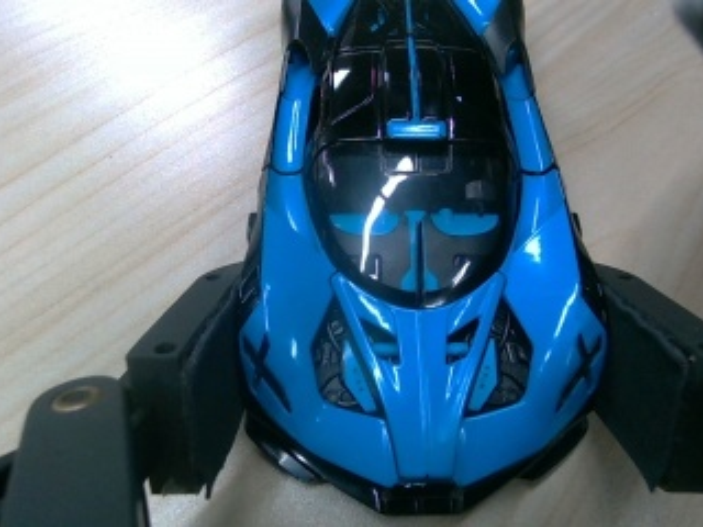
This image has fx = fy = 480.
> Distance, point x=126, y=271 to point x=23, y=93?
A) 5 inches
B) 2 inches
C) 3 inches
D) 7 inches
C) 3 inches
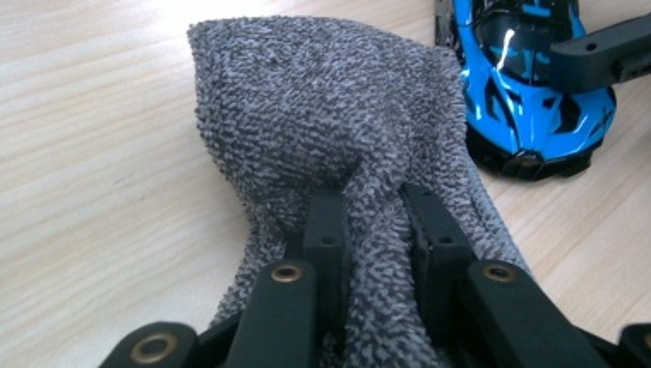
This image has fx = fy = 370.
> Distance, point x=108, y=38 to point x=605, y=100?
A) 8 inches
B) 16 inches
A) 8 inches
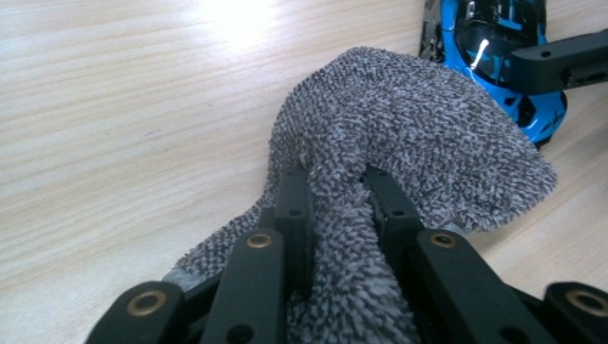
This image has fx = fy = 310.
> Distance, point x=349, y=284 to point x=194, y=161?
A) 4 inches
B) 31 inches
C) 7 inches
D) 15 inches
A) 4 inches
